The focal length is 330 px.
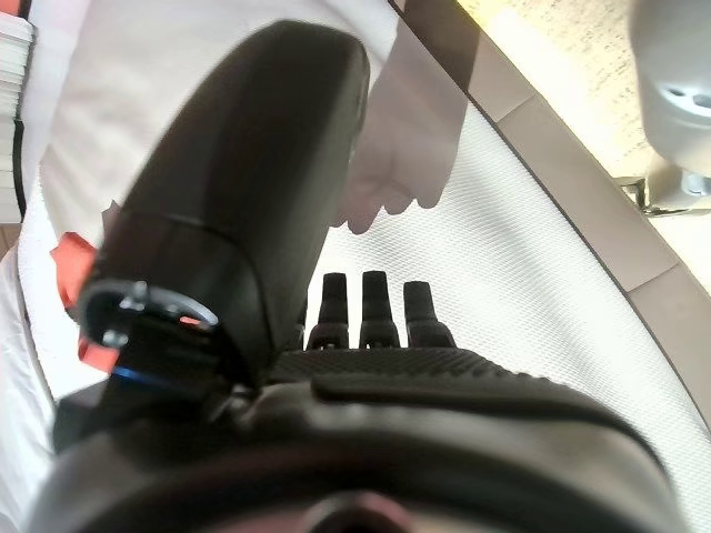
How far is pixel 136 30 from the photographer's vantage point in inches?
15.90

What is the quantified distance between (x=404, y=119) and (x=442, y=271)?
0.520 feet

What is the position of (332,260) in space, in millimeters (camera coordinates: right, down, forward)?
(4, -4, 307)

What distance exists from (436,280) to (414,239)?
41mm

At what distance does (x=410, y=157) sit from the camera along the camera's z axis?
322 millimetres

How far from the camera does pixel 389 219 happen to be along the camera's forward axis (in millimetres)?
307

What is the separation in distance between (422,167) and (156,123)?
30.4cm

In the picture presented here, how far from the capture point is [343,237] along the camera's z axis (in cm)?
31.0

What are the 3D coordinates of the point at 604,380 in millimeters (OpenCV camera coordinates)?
(235, 99, 284)

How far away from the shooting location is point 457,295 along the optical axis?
28.8cm

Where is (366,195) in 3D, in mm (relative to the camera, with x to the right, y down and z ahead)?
(35, -64, 313)

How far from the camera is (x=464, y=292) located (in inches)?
11.34

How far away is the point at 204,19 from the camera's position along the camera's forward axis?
0.364 m

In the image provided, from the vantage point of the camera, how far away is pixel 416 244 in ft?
0.983

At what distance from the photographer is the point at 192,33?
367mm
